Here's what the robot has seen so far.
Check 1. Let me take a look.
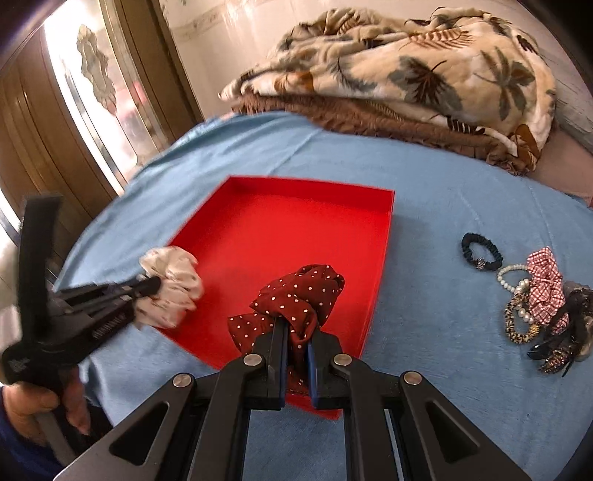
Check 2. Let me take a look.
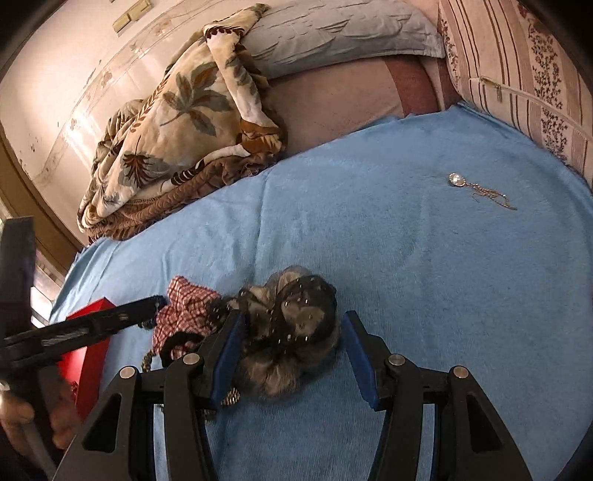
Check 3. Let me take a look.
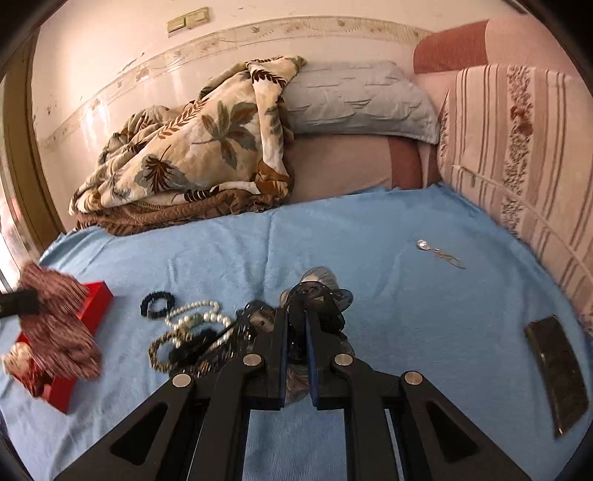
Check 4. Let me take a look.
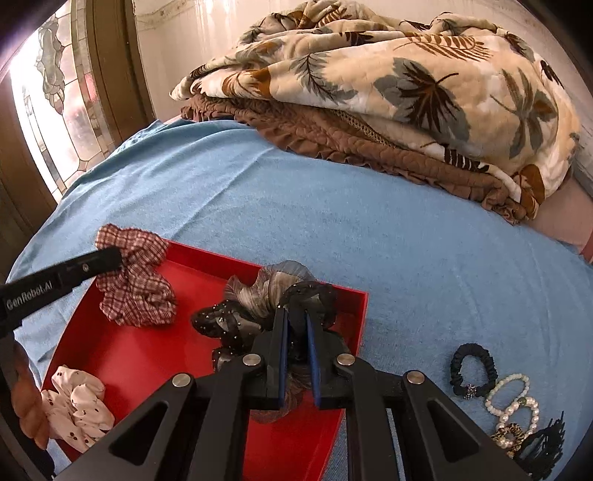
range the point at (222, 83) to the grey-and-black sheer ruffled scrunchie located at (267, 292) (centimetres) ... 41.2
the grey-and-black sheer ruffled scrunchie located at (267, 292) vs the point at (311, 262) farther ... point at (311, 262)
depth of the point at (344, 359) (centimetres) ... 7.6
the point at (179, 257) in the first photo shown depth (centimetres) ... 21.4
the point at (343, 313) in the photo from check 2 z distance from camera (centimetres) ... 16.4
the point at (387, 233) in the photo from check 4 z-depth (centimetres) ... 23.6
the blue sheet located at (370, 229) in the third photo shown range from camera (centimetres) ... 36.7
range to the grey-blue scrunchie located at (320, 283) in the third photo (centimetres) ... 14.4
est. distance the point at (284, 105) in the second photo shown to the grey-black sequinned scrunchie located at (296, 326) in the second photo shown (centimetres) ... 40.0
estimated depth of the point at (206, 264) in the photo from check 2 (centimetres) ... 27.2
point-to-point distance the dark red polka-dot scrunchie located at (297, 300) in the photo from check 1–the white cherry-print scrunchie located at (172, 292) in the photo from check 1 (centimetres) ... 13.8
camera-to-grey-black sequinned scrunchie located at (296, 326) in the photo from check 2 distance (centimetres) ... 13.0
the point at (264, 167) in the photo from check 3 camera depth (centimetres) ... 46.9
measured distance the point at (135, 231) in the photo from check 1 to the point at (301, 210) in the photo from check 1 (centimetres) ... 31.0
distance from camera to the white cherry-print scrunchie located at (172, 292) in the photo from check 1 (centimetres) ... 19.1
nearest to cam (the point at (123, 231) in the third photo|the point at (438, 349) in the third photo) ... point at (438, 349) in the third photo
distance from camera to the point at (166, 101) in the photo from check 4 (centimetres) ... 74.8
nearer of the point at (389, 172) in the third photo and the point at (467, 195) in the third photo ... point at (467, 195) in the third photo
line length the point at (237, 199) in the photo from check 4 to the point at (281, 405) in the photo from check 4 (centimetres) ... 25.7
